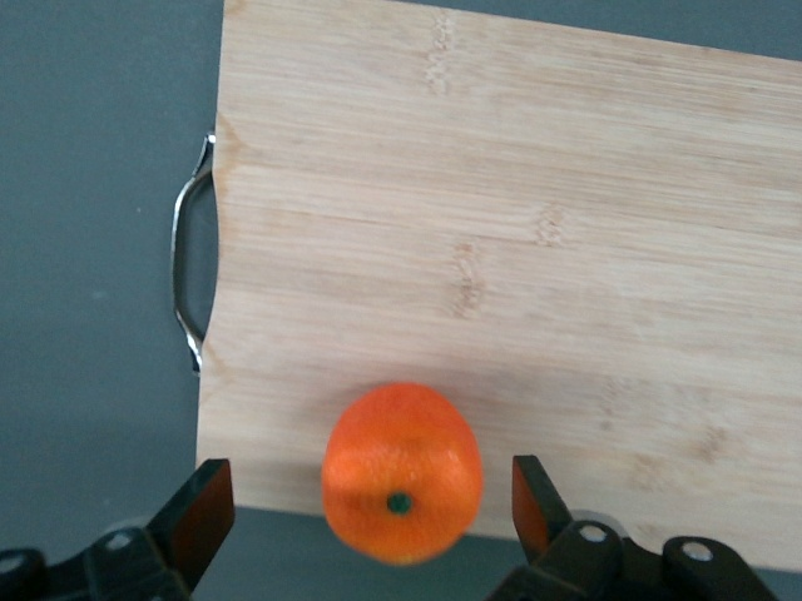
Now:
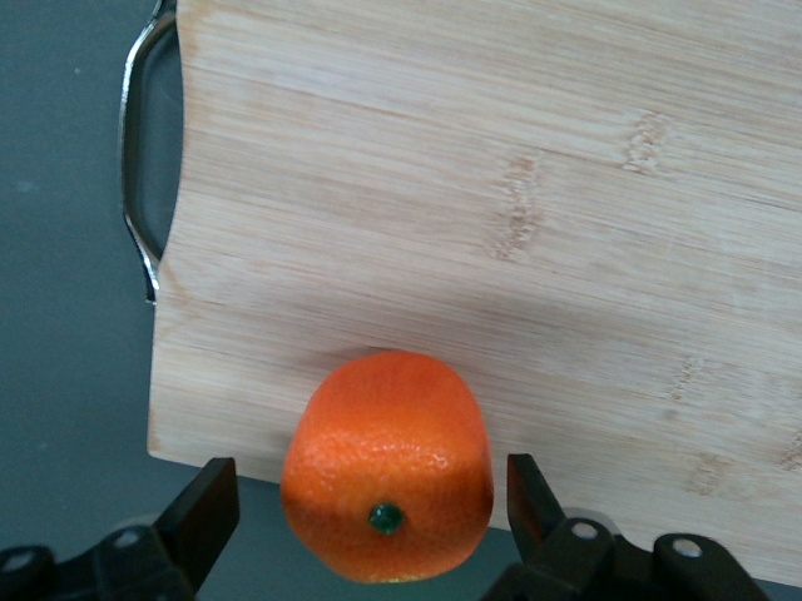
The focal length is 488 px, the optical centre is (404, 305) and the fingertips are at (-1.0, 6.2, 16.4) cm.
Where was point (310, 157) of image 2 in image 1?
[310, 256]
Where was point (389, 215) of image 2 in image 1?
[371, 293]
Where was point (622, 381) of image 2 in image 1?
[563, 402]
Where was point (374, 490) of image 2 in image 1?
[391, 483]
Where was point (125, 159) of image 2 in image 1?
[176, 270]
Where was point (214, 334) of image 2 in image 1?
[246, 394]
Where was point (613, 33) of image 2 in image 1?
[515, 155]
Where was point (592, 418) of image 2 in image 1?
[546, 435]
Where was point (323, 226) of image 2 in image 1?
[324, 305]
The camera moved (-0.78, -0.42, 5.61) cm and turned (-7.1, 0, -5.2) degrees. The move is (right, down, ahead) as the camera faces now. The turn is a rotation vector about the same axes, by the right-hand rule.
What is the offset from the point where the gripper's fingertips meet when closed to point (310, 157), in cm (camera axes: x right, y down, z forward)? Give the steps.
Same point in image 1: (310, 256)
Lens distortion: small
With the camera's turn undone = (310, 256) rotated by (7.1, 0, 5.2) degrees = (316, 185)
Disparity in y = 185 − 157 = 28 px
Pixels from centre = 185 − 305 = -120 px
Depth = (focal length × move down − pixels from centre × move ahead) ÷ disparity = (488 × (-0.42) − (-120) × 5.61) ÷ 28 = (-204.96 − (-673.2)) ÷ 28 = 468.24 ÷ 28 = 16.7 cm
Right of the camera = (x − centre x) × depth ÷ focal length = (310 − 404) × 16.7 ÷ 488 = -3.2 cm
Down from the camera = (y − centre y) × depth ÷ focal length = (157 − 305) × 16.7 ÷ 488 = -5.1 cm
From the fingertips = (right, down, depth) − fingertips = (-3.2, -5.1, 16.7) − (-1.0, 6.2, 16.4) = (-2.2, -11.3, 0.3) cm
Between the fingers? no
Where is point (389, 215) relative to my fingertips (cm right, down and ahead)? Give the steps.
Same point in image 1: (371, 293)
Lens distortion: small
With the camera's turn undone = (371, 293) rotated by (7.1, 0, 5.2) degrees = (375, 229)
Disparity in x = 375 − 389 = -14 px
Pixels from centre = 375 − 404 = -29 px
Depth = (focal length × move right − pixels from centre × move ahead) ÷ disparity = (488 × (-0.78) − (-29) × 5.61) ÷ (-14) = (-380.64 − (-162.69)) ÷ (-14) = -217.95 ÷ (-14) = 15.6 cm
Right of the camera = (x − centre x) × depth ÷ focal length = (389 − 404) × 15.6 ÷ 488 = -0.5 cm
Down from the camera = (y − centre y) × depth ÷ focal length = (215 − 305) × 15.6 ÷ 488 = -2.9 cm
From the fingertips = (right, down, depth) − fingertips = (-0.5, -2.9, 15.6) − (-1.0, 6.2, 16.4) = (0.5, -9.1, -0.8) cm
Between the fingers? no
